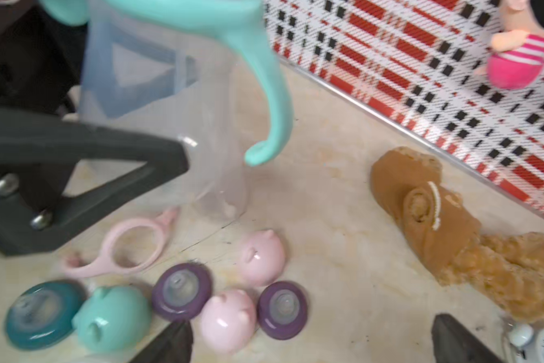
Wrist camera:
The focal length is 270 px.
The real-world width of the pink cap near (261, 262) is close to 2.5 in.
